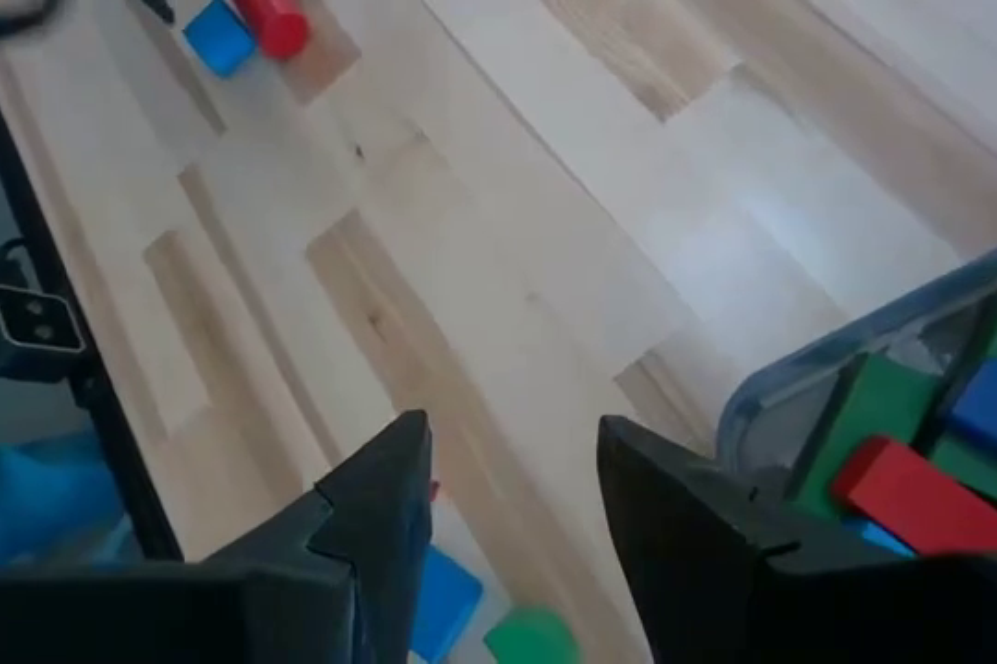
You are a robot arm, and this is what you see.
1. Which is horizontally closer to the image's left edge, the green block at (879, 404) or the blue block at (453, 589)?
the blue block
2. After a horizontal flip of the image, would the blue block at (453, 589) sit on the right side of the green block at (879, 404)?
yes
